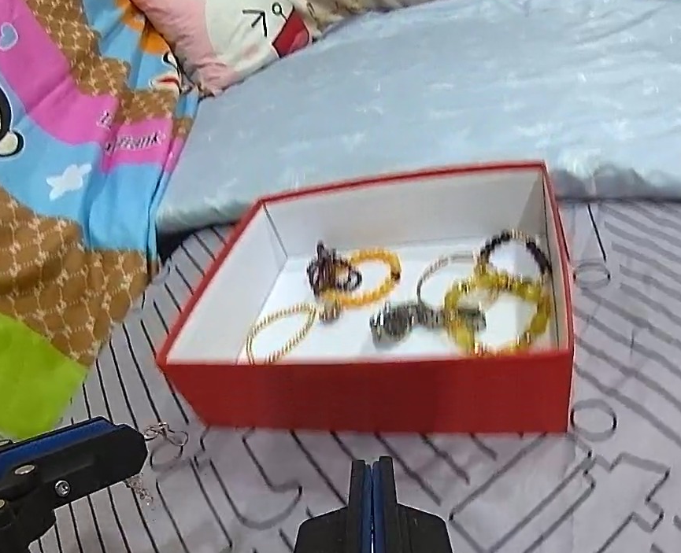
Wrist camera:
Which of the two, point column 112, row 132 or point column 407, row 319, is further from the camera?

Point column 112, row 132.

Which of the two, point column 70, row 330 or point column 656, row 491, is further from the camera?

Point column 70, row 330.

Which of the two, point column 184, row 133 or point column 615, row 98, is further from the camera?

Point column 184, row 133.

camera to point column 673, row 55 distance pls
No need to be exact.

55 centimetres.

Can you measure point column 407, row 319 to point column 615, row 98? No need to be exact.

37 centimetres.

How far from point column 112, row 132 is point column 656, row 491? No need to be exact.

76 centimetres.

